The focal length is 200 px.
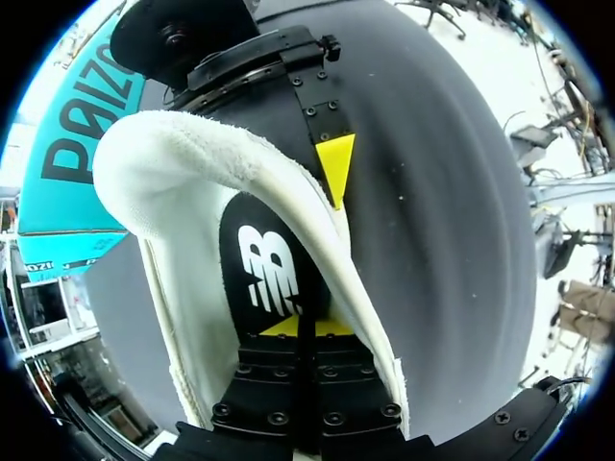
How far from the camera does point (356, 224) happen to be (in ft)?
0.423

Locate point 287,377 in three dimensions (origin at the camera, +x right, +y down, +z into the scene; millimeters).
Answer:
(-8, 53, 62)

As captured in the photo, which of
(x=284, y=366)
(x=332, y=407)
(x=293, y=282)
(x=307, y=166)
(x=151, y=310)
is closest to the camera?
(x=332, y=407)

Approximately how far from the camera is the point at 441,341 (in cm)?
11.9

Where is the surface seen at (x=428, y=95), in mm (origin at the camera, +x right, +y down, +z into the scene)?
(100, -117, 117)

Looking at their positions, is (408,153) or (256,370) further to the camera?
(408,153)

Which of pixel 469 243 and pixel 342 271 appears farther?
pixel 469 243

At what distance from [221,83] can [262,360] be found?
0.146 meters

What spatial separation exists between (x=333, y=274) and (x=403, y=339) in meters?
0.101

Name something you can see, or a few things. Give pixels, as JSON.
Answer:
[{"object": "black insole", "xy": [269, 268]}]

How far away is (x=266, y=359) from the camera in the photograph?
0.233ft

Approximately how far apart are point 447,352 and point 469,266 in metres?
0.074

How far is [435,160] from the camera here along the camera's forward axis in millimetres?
119

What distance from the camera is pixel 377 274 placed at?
0.128m

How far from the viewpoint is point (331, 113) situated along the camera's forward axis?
8.6cm

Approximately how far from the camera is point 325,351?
0.077 m

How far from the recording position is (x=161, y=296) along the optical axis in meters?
0.099

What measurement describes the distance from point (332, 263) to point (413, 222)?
81 mm
